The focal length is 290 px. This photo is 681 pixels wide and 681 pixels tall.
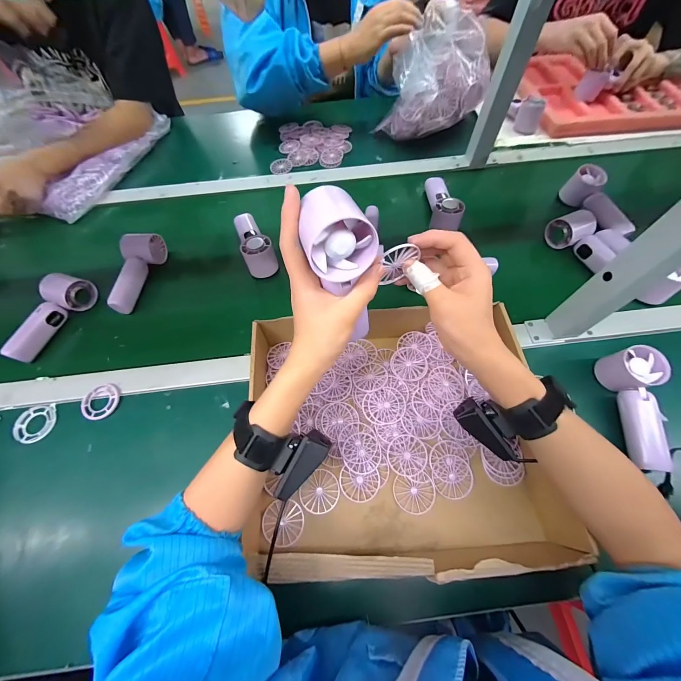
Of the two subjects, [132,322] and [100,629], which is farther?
[132,322]

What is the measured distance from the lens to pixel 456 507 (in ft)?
1.178

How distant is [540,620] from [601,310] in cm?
51.6

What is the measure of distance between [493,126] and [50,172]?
0.932 metres

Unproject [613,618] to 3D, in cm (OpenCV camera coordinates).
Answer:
(19.7, 20.0, 21.2)

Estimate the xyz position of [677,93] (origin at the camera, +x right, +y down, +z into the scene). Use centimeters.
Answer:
(82.1, -60.2, 71.7)

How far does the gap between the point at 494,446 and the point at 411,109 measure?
68.1 centimetres

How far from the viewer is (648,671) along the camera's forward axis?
0.184 m

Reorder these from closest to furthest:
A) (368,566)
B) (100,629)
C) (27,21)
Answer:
(100,629) < (368,566) < (27,21)

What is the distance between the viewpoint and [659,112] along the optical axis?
0.670 meters

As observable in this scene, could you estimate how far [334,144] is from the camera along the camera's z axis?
2.311 feet

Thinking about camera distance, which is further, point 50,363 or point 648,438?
point 50,363

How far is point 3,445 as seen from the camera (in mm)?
409

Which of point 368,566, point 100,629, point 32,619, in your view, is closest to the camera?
point 100,629

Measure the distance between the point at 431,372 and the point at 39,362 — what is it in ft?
2.075

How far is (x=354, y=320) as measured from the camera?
264mm

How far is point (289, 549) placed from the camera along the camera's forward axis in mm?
340

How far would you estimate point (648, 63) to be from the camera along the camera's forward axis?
665mm

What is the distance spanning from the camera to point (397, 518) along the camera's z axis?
0.356 metres

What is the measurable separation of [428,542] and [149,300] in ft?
2.050

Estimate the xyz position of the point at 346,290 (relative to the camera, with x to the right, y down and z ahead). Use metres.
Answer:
(0.006, -0.044, 0.261)

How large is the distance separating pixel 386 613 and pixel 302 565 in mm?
163

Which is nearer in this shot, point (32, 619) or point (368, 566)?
point (368, 566)
